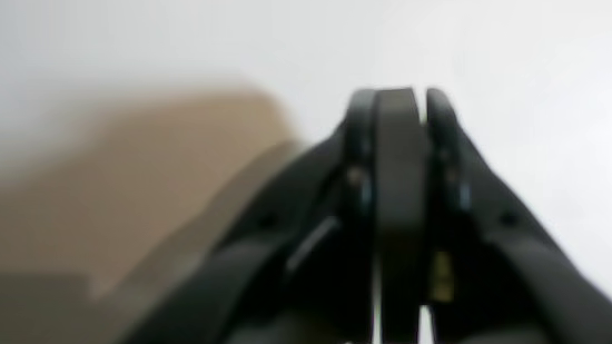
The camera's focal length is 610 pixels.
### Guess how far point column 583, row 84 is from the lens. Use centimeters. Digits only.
14.0

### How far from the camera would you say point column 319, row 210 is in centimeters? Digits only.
8.8

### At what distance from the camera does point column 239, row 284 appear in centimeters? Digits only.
7.4

